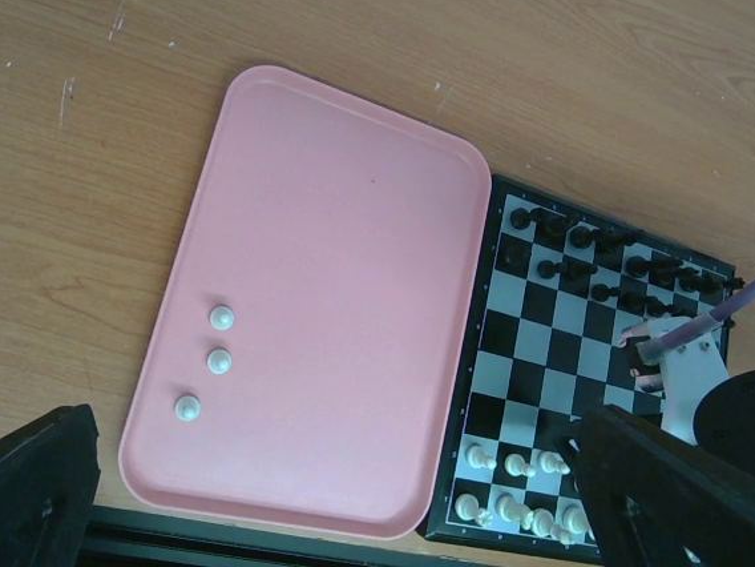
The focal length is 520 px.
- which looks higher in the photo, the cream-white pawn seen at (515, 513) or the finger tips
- The finger tips.
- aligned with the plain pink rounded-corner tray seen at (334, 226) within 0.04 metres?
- No.
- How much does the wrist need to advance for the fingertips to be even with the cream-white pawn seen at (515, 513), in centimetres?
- 18.9 centimetres.
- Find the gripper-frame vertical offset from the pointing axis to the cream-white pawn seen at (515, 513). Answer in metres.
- 0.260 metres down.
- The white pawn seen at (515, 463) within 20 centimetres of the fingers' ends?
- No.
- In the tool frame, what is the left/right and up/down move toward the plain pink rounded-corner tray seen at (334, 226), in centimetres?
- 0.2 centimetres to the left; 7.5 centimetres down.
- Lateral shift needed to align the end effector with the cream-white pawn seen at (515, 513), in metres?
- 0.130 metres to the right.
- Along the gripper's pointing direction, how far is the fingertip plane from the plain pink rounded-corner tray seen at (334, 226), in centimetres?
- 28.5 centimetres.
